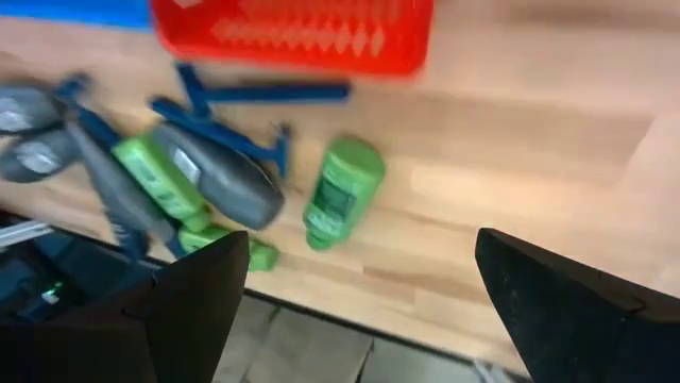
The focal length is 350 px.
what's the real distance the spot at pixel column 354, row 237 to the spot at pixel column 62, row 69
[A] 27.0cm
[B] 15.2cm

[A]

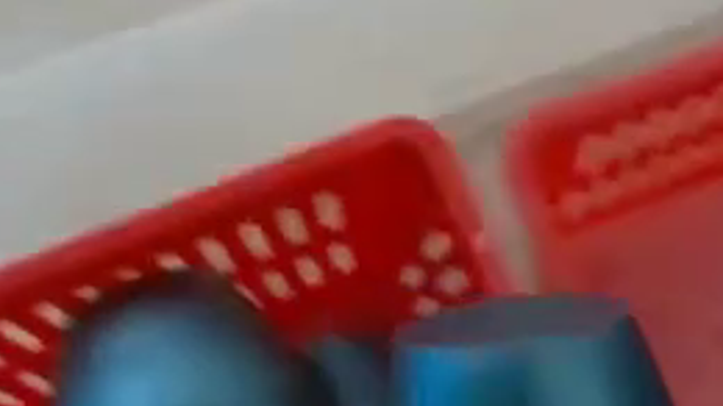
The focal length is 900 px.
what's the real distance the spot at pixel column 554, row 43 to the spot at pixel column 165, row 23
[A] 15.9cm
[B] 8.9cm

[B]

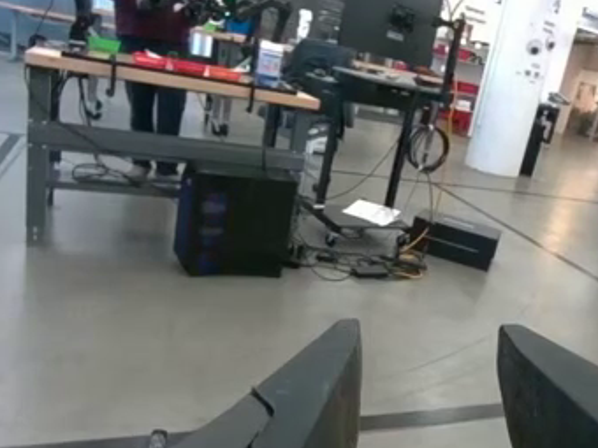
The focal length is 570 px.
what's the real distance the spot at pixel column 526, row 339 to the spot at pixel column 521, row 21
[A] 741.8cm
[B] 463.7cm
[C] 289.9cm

[B]

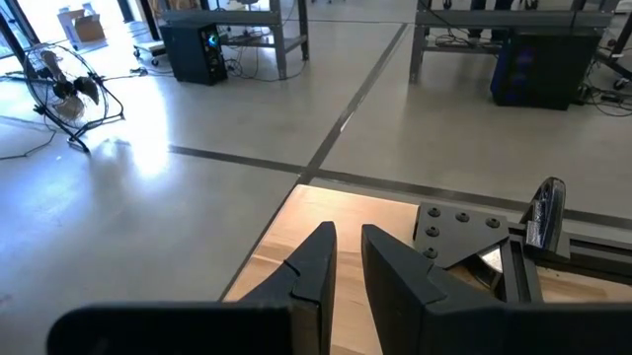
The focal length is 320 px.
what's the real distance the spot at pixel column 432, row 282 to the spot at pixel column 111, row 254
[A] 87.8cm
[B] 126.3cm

[B]

